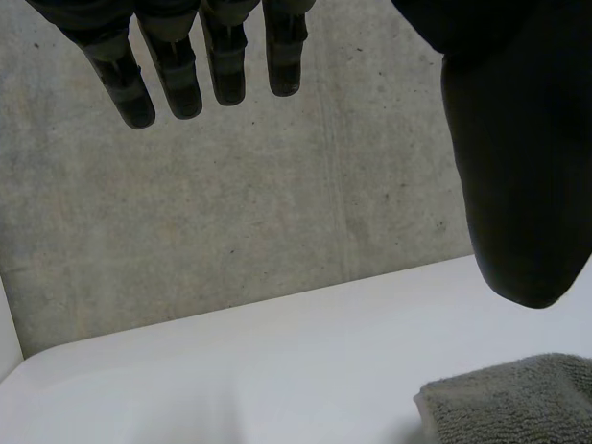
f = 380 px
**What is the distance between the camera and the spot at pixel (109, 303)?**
25.1 inches

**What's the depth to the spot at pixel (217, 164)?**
25.6 inches

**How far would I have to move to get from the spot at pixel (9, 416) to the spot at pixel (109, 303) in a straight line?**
8.7 inches

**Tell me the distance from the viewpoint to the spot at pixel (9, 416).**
17.1 inches

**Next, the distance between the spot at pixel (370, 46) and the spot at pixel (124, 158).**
18.8 inches

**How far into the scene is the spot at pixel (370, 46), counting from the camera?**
27.1 inches

